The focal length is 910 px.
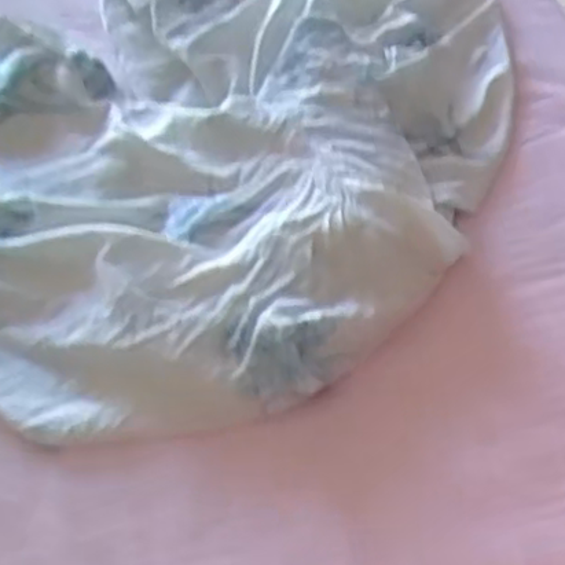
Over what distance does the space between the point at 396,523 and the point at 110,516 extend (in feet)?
0.550

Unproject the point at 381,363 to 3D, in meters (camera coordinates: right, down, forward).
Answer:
(0.062, 0.051, 0.566)

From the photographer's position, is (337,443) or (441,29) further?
(441,29)

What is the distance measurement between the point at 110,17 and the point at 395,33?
0.240 m

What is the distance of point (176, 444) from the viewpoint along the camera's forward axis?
0.556 meters

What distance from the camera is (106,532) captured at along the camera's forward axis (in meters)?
0.533

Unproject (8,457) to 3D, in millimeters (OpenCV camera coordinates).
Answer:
(-164, 106, 561)

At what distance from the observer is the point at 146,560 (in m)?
0.521

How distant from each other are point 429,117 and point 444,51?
85 millimetres

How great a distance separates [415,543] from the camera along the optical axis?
51.0 centimetres

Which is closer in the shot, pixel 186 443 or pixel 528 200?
pixel 186 443

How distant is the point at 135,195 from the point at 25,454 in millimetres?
192

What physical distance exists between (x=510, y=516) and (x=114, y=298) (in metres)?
0.279

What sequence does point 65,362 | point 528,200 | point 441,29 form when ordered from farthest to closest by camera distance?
point 441,29 → point 528,200 → point 65,362

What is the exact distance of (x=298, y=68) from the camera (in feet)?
2.270

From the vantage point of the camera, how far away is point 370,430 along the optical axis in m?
0.546

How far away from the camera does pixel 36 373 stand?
0.596 meters

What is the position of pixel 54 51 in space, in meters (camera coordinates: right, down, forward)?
(-0.172, -0.175, 0.733)

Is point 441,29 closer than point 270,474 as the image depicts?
No

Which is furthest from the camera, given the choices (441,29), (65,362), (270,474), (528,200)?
(441,29)

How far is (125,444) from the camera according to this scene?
55.9cm

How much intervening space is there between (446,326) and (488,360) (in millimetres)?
36

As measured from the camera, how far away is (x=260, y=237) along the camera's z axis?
595mm
